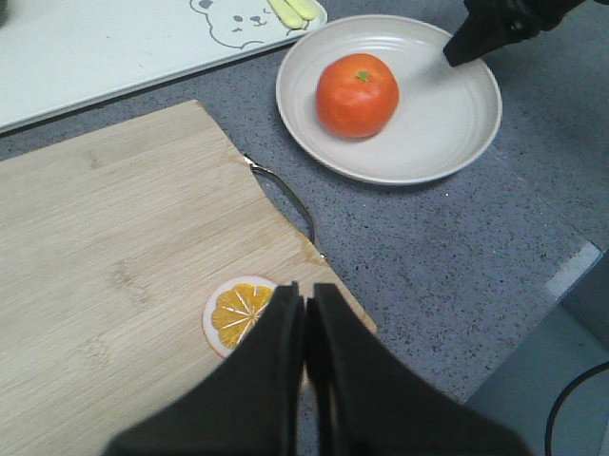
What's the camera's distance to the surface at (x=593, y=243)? Maybe 40.0 cm.
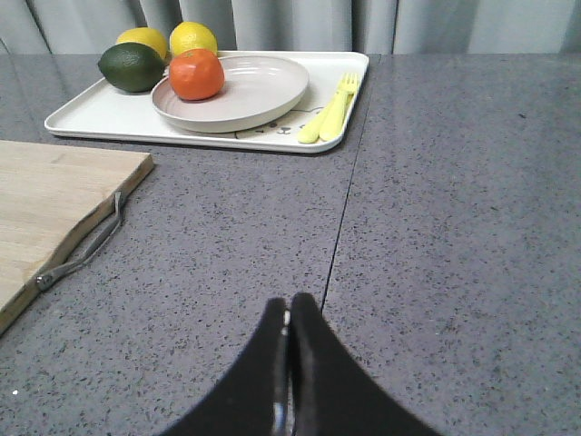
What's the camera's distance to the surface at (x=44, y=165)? Maybe 47.1 cm.
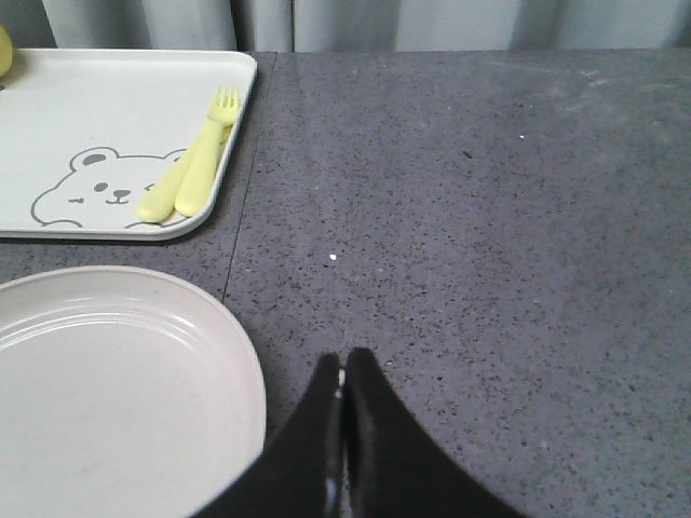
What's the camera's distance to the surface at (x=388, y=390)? Maybe 9.4 cm.
